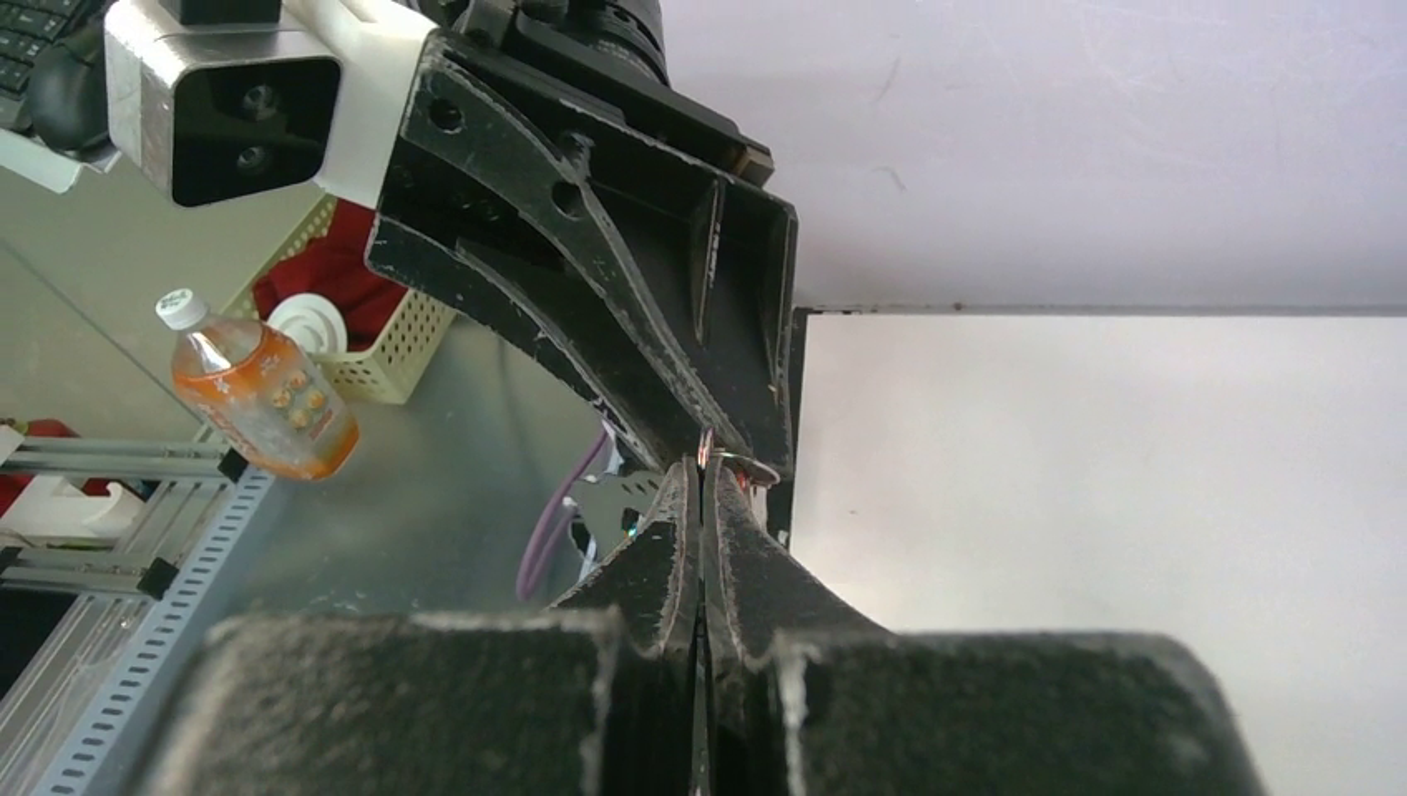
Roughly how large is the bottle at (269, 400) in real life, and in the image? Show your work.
Actual size: about 19.8 cm
Endpoints: (162, 298), (339, 466)
Size in the image = sqrt((339 - 162)^2 + (466 - 298)^2) = 244 px
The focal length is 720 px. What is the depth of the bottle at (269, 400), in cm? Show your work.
Distance = focal length * actual size / size in the image = 720 * 19.8 / 244 = 58.4 cm
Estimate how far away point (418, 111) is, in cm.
16.1
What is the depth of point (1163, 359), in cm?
64.2
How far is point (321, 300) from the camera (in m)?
0.74
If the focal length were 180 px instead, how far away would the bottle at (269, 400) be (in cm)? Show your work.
Distance = focal length * actual size / size in the image = 180 * 19.8 / 244 = 14.6 cm
